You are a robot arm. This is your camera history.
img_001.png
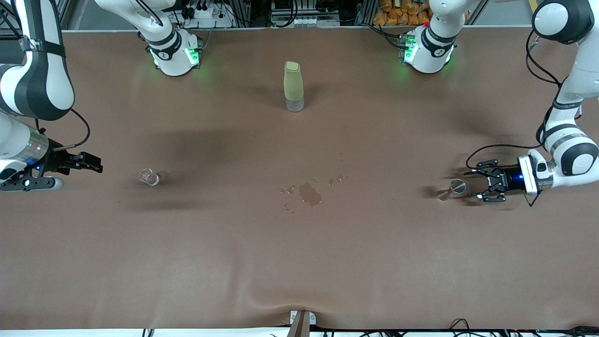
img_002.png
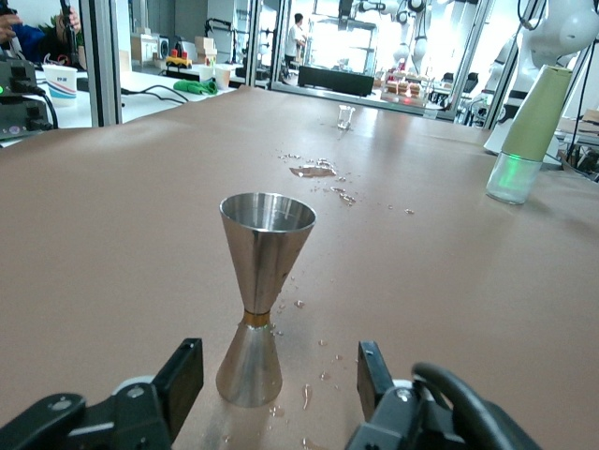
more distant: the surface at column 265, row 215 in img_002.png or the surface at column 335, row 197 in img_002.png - the surface at column 335, row 197 in img_002.png
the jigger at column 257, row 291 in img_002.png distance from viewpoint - 18.1 cm
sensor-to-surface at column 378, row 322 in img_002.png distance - 29.8 cm
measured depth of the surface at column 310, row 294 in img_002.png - 31.8 cm
